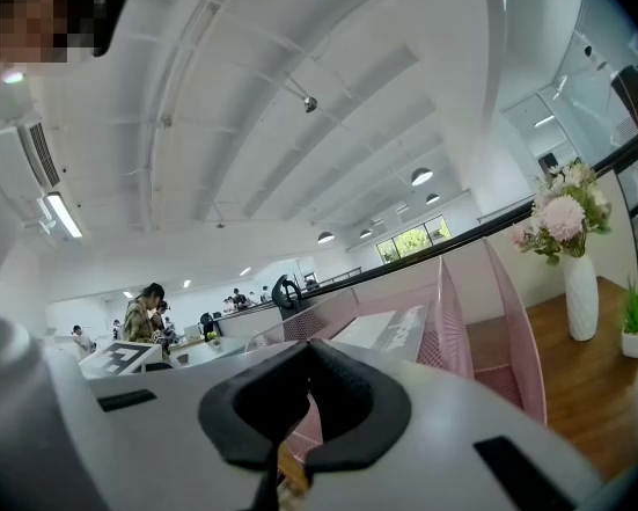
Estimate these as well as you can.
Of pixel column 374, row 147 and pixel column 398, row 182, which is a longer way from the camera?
pixel column 398, row 182
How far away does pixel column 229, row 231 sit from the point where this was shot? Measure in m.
4.70
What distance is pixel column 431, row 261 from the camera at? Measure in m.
0.56
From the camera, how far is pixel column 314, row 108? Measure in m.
1.66
